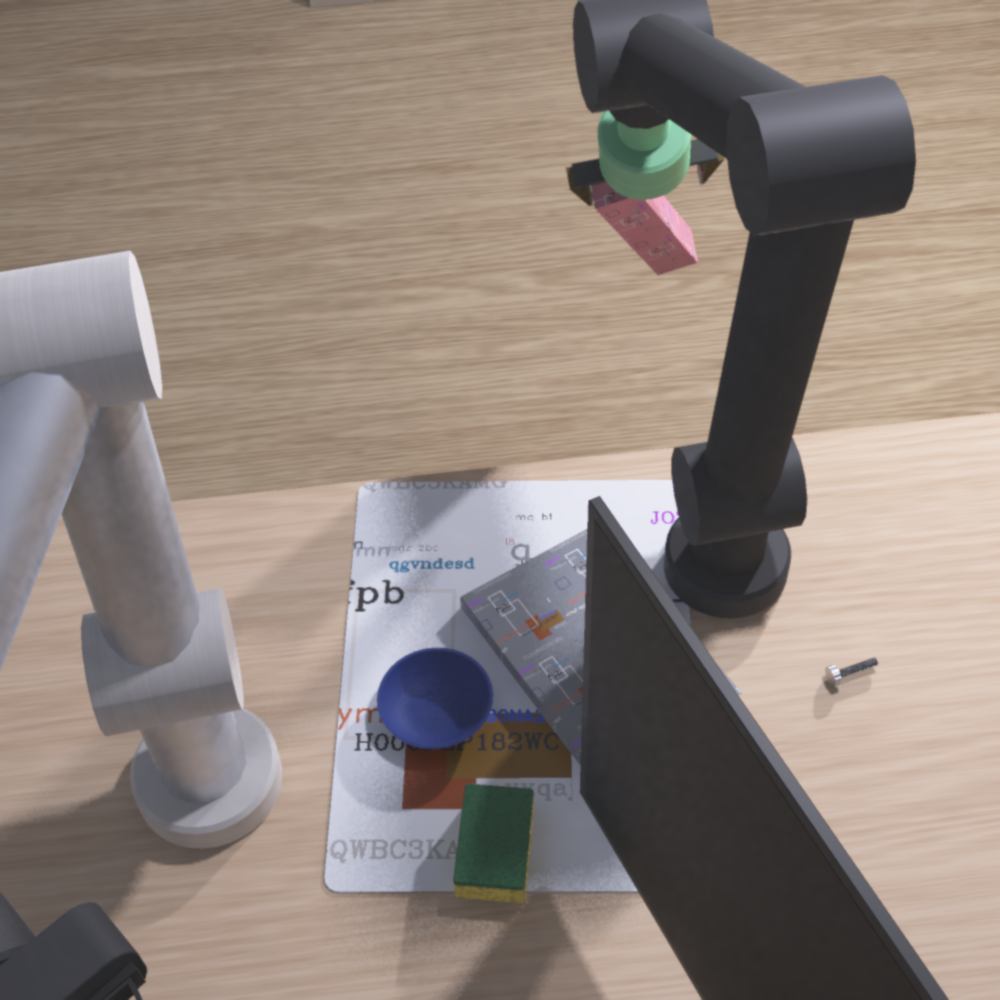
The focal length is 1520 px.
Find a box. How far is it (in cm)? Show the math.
Location: (648, 228)
Edges: (626, 240), (667, 202)
Apparent size = √((667 - 626)² + (240 - 202)²) = 56 px
Real size ≈ 5.5 cm
Distance from the camera = focal length · real size / apparent size = 1520 · 5.5 / 56 = 149.3 cm
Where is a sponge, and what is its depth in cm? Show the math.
Location: (494, 843)
Edges: (488, 899), (498, 786)
Apparent size = √((498 - 488)² + (899 - 786)²) = 113 px
Real size ≈ 9.0 cm
Distance from the camera = focal length · real size / apparent size = 1520 · 9.0 / 113 = 121.1 cm
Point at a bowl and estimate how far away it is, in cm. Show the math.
Location: (434, 698)
Edges: (377, 698), (492, 698)
Apparent size = 492 - 377 = 115 px
Real size ≈ 9.9 cm
Distance from the camera = focal length · real size / apparent size = 1520 · 9.9 / 115 = 130.9 cm
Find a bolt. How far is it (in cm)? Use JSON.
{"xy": [847, 671], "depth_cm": 133.2}
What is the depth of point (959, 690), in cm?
133.2
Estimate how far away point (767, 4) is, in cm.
327.9
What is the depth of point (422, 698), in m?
1.33
